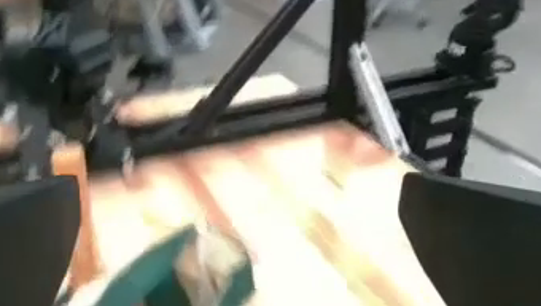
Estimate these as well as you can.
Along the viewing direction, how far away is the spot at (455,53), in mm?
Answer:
825 millimeters
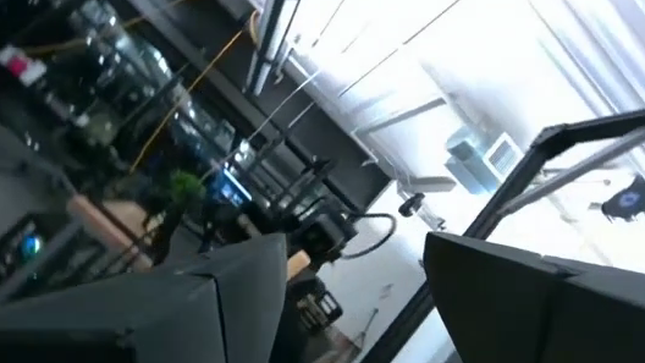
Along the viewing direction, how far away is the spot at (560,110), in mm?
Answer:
2560 millimeters
